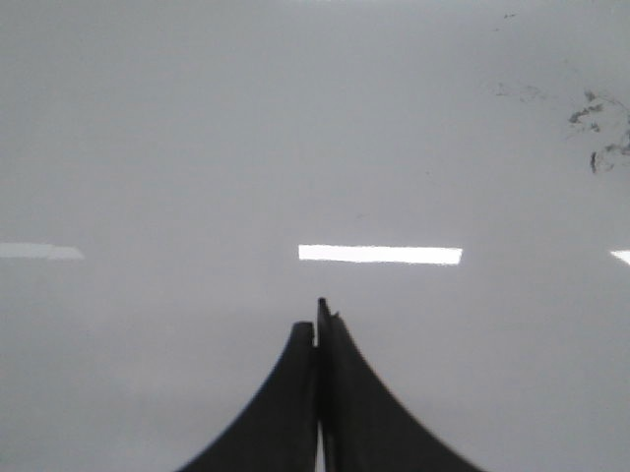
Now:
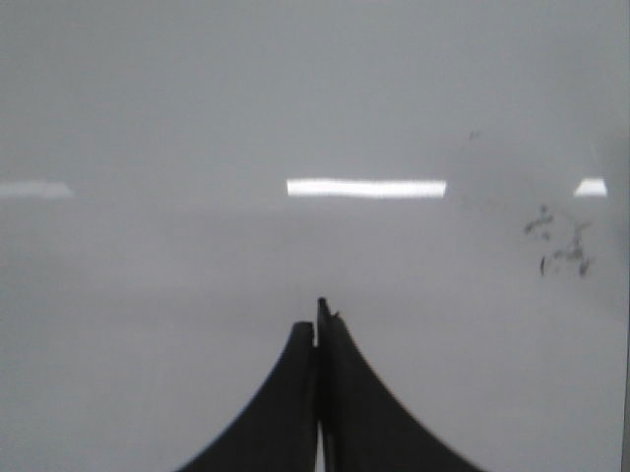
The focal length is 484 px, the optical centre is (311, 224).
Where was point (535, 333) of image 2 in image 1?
[593, 241]
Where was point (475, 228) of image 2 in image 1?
[512, 120]
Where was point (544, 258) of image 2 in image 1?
[595, 153]
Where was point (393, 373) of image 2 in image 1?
[422, 290]
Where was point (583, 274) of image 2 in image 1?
out of view
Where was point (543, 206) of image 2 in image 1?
[590, 93]
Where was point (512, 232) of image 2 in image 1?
[555, 124]
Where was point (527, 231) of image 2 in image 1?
[572, 123]
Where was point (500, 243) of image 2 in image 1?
[542, 136]
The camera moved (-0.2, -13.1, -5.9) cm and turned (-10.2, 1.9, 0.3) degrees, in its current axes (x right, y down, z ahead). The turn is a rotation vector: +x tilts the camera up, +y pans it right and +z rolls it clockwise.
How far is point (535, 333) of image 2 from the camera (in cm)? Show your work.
Match in image 1: (593, 241)
Lens distortion: small
Without the rotation = (593, 241) rotated by (10.2, -1.9, -0.3) degrees = (574, 153)
Shift in y = 153 - 333 = -180 px
Pixels from centre = 153 - 224 = -71 px
Depth = (focal length * move down - pixels from centre * move ahead) / shift = (484 * (-13.1) - (-71) * (-5.9)) / (-180) = (-6340.4 - 418.9) / (-180) = -6759.3 / (-180) = 37.6 cm
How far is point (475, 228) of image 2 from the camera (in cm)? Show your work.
Match in image 1: (512, 120)
Lens distortion: small
Without the rotation = (512, 120) rotated by (10.2, -1.9, -0.3) degrees = (503, 26)
Shift in y = 26 - 228 = -202 px
Pixels from centre = 26 - 224 = -198 px
Depth = (focal length * move down - pixels from centre * move ahead) / shift = (484 * (-13.1) - (-198) * (-5.9)) / (-202) = (-6340.4 - 1168.2) / (-202) = -7508.6 / (-202) = 37.2 cm
